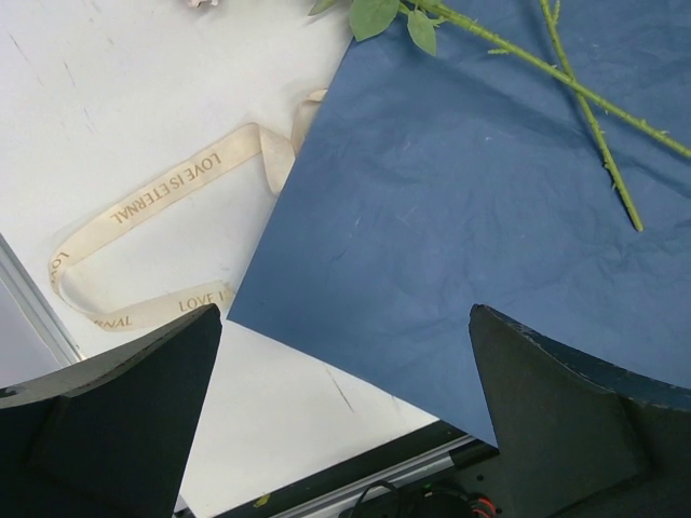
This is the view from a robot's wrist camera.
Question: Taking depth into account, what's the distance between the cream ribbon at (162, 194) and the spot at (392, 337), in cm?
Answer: My estimate is 23.4 centimetres.

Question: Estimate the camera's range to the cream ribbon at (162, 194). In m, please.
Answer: Approximately 0.361 metres.

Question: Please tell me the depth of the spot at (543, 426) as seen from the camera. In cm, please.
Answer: It's 9.2 centimetres away.

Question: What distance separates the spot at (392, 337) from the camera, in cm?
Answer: Roughly 37.2 centimetres.

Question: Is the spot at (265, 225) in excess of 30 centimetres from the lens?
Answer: yes

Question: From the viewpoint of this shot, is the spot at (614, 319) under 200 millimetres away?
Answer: no

